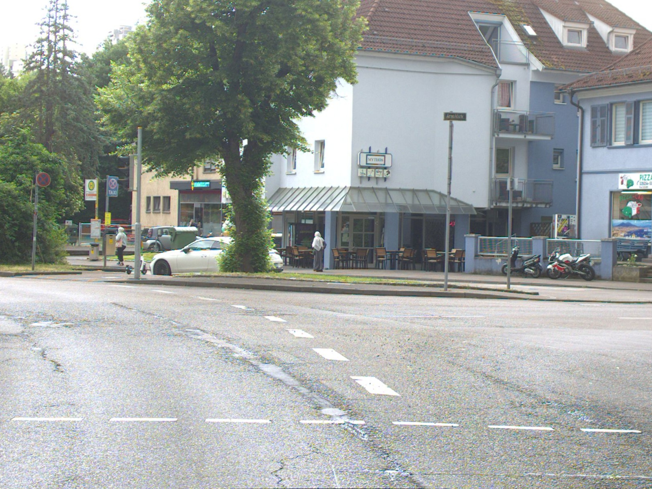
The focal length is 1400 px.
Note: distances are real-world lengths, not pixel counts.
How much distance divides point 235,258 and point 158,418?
2843 centimetres

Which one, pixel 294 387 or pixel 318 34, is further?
pixel 318 34

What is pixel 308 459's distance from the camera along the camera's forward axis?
29.2 feet

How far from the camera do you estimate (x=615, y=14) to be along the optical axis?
64.3 metres

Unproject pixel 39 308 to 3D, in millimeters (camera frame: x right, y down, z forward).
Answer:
(-4829, 1068, 23586)

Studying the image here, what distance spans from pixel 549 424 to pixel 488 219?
167 feet

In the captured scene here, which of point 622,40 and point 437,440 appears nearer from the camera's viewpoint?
point 437,440

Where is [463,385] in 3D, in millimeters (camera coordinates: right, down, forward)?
(1323, 1354, 13472)

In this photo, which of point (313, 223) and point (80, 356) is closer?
point (80, 356)

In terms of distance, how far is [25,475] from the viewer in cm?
820

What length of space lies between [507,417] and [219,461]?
3244 mm

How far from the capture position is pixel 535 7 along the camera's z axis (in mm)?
63130

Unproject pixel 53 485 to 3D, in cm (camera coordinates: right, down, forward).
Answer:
(-154, 136, 792)

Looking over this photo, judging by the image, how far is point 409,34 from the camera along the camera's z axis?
190ft

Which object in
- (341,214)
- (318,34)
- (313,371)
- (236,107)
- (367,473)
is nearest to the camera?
(367,473)

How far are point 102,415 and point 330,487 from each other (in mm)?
3297

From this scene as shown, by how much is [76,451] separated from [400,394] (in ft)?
13.2

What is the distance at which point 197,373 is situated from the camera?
1388cm

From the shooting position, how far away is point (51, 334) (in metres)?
18.2

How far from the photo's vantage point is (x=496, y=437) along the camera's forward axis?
10.1 m

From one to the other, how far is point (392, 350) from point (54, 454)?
28.0 feet

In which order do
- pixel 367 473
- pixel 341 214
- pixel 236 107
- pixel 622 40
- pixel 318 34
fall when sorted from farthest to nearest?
pixel 622 40 > pixel 341 214 > pixel 236 107 > pixel 318 34 > pixel 367 473

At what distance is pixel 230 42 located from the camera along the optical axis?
130ft
